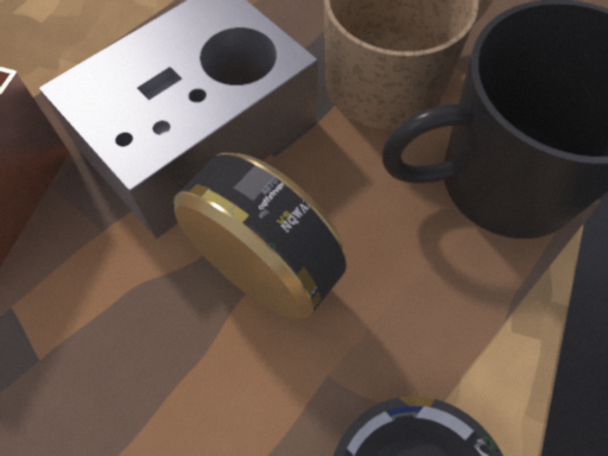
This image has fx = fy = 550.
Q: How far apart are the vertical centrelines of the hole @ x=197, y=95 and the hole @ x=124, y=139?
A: 4.4 cm
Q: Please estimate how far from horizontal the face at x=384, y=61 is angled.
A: 88 degrees
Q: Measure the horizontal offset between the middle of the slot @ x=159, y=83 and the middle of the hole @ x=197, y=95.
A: 2.2 cm
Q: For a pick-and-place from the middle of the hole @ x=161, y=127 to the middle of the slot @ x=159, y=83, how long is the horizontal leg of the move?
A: 2.9 cm
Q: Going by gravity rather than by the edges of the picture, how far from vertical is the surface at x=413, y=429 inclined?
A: 38 degrees
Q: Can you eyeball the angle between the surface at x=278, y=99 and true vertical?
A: 0 degrees
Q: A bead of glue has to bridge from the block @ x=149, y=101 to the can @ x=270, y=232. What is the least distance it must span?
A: 1.2 cm
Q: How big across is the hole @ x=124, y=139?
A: 1.0 cm
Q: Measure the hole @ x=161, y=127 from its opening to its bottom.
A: 0.5 cm
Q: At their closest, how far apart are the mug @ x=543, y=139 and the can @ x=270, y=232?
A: 5.4 cm
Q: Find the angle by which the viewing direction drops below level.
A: 64 degrees
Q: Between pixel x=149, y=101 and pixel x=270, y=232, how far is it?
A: 11.5 cm
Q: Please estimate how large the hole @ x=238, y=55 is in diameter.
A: 4.2 cm
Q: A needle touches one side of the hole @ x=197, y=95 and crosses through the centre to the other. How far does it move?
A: 1.0 cm
